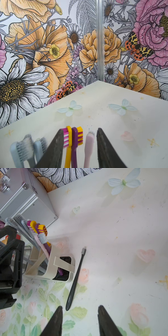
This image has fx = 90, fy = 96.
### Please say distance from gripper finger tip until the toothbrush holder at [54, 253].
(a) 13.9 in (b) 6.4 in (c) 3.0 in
b

